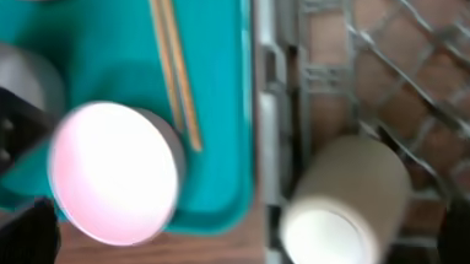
Which side edge of the image is the teal tray at (87, 30) close to, right or left?
A) right
B) left

B

To make more packing room between the gripper and the cup at (344, 214), which direction should the cup at (344, 214) be pushed, as seen from the camera, left or right?
A) left
B) right

B

If this photo were rotated 180 degrees, would the cup at (344, 214) end up left of centre?
A) no
B) yes

B

